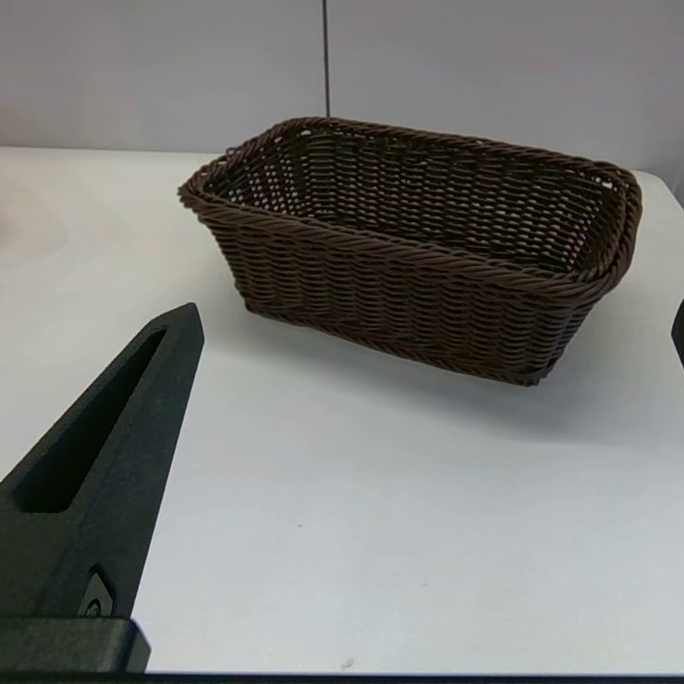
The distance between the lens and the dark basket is 0.52 m.
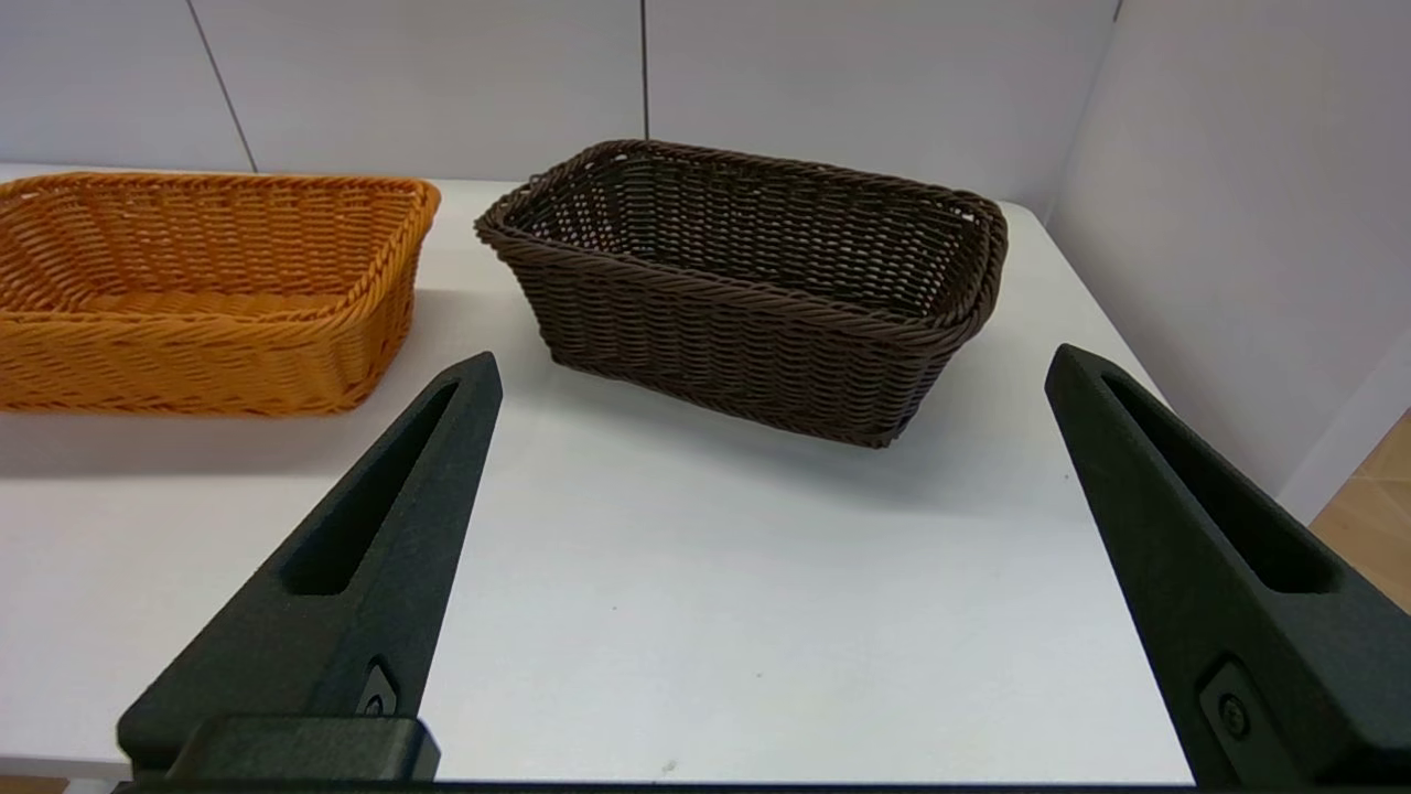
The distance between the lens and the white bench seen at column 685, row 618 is 0.30 m.
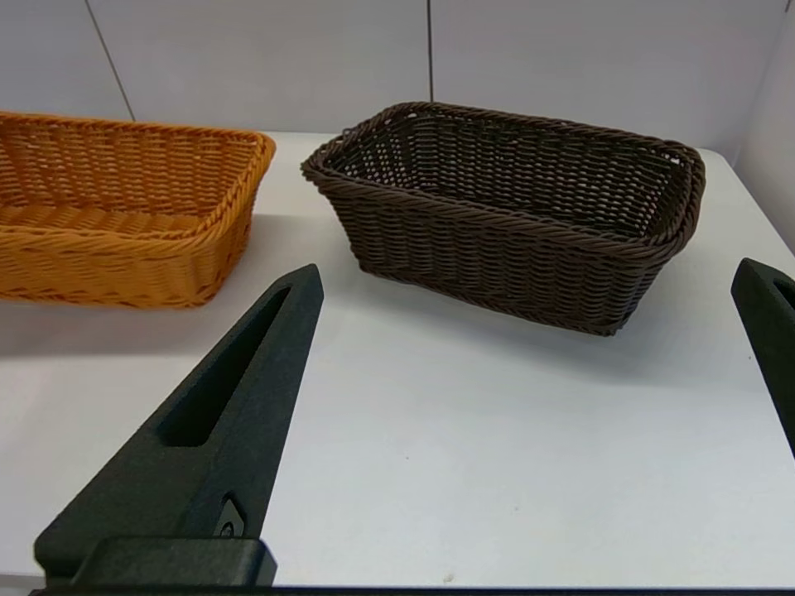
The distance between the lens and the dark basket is 0.36 m.
